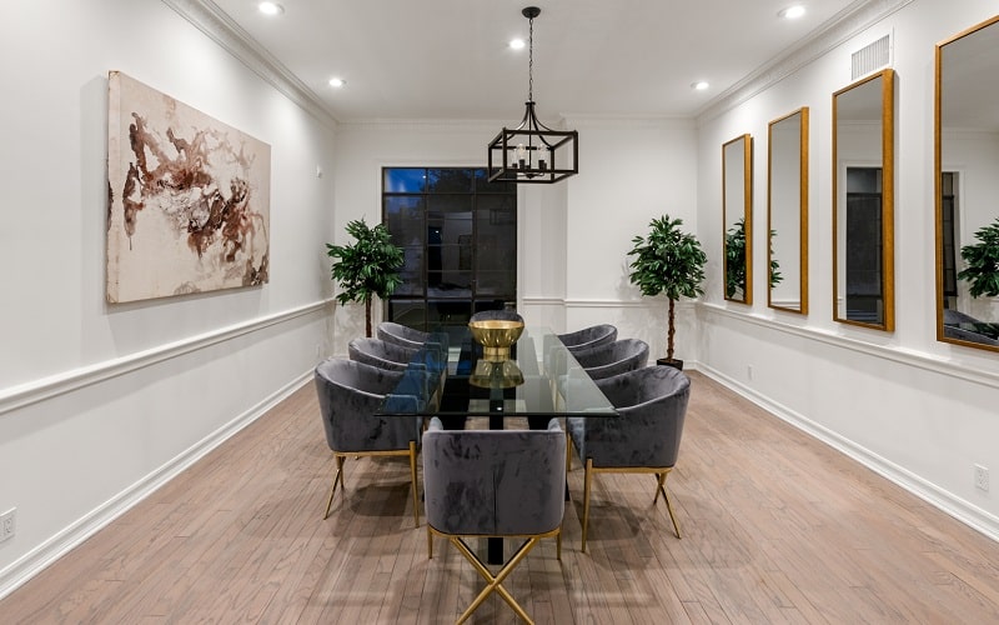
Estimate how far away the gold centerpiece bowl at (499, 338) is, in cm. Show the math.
Opposite edges: (469, 328), (524, 328)
Physical size: about 34.2 cm
Size in the image = 524 - 469 = 55 px
Focal length: about 580 px
Distance = focal length * physical size / size in the image = 580 * 34.2 / 55 = 360.7 cm
